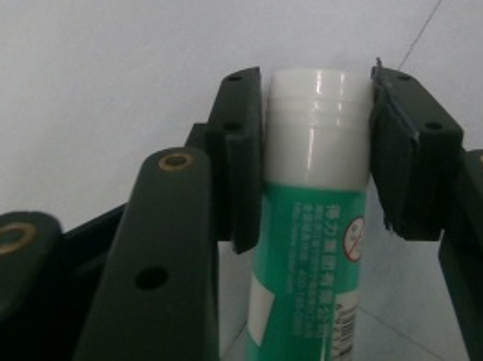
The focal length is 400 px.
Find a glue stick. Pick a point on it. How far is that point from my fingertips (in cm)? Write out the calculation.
Where the fingertips would meet: at (305, 122), depth: about 10.8 cm
Glue stick: at (316, 196), depth: about 7.7 cm
Forward = object depth - fingertip depth = 7.7 - 10.8 = -3.1 cm
Right of the fingertips: about 0.1 cm
Down from the fingertips: about 1.5 cm
Straight-line distance = sqrt(forward^2 + right^2 + down^2) = sqrt((-3.1)^2 + 0.1^2 + 1.5^2) = 3.4 cm
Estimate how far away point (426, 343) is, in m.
0.10
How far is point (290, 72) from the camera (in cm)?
8.4
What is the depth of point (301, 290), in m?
0.08
